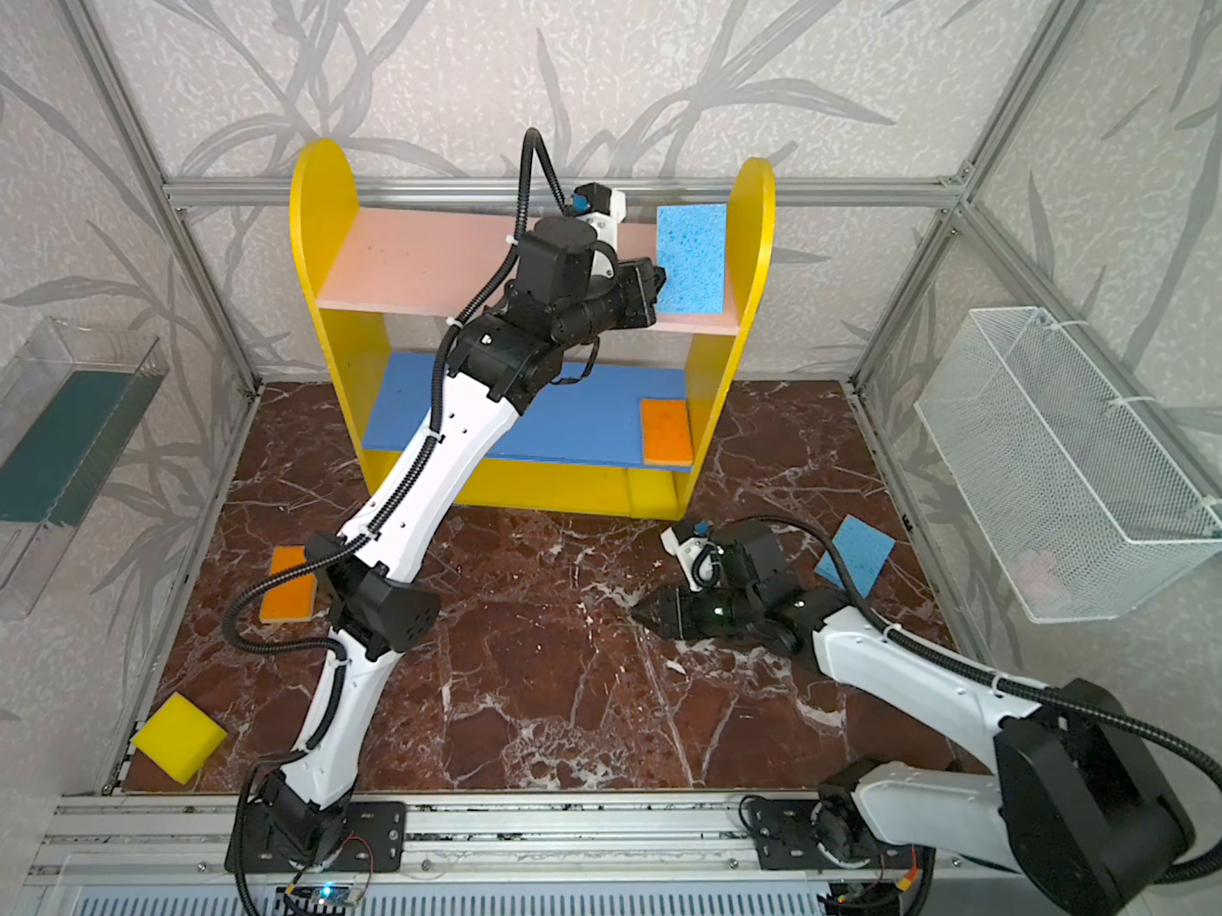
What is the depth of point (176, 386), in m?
1.047
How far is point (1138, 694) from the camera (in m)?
0.723
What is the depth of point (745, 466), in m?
1.113
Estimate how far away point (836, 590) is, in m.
0.650
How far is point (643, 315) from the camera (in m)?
0.646
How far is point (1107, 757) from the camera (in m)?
0.456
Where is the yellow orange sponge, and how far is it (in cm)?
(665, 423), 95.9 cm
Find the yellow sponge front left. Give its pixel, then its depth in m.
(180, 737), 0.809 m
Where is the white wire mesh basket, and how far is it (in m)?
(1081, 505), 0.642 m
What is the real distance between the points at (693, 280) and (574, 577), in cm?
47.8
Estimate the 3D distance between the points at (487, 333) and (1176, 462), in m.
0.698
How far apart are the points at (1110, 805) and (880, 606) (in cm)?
52.9
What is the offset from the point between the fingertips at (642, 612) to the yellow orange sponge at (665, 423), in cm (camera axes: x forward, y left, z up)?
9.7, -5.1, 25.5
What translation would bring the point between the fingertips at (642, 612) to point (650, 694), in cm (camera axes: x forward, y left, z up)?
0.1, -1.1, -11.1
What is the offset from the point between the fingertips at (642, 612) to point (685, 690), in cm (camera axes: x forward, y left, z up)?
0.6, -5.9, -10.6
